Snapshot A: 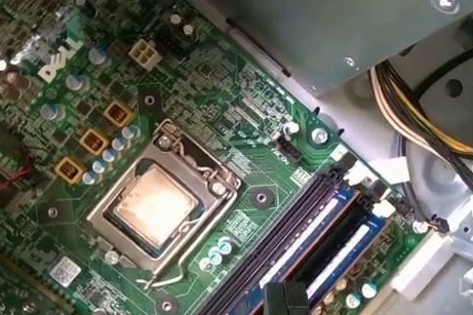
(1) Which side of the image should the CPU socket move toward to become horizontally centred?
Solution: Right.
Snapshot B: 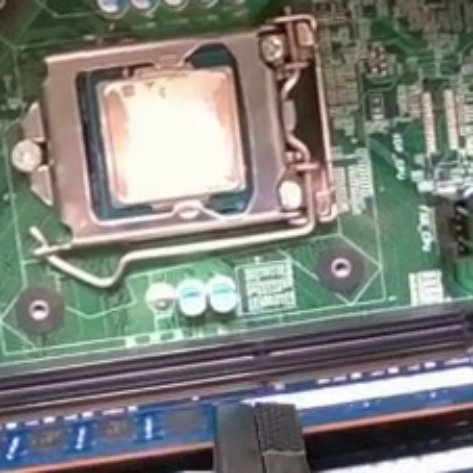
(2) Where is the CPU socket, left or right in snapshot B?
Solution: Left.
